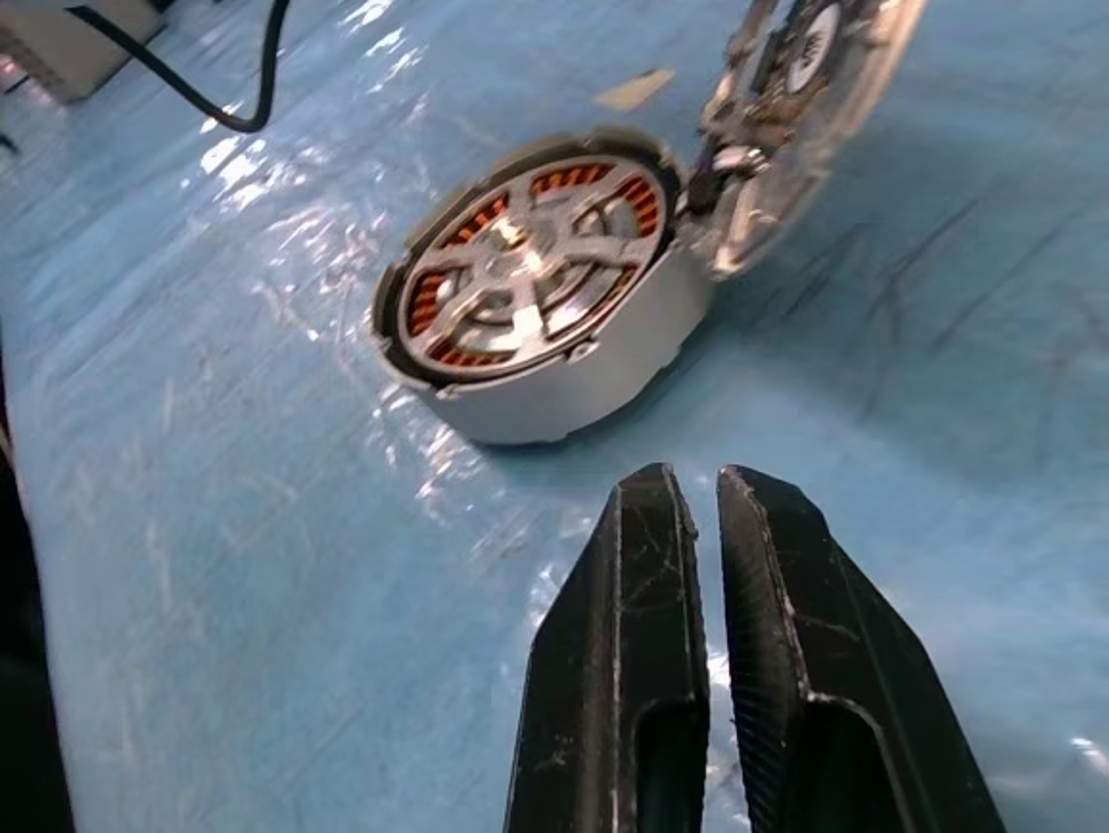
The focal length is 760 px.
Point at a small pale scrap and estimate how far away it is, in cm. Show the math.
Pixel: (641, 89)
Edges: (605, 106), (674, 74)
Span in pixels = √((674 - 605)² + (106 - 74)²) = 76 px
Physical span ≈ 2.8 cm
Depth = focal length · physical span / span in pixels = 760 · 2.8 / 76 = 28.0 cm
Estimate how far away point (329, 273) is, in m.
0.31
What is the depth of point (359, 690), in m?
0.19
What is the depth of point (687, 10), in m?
0.30
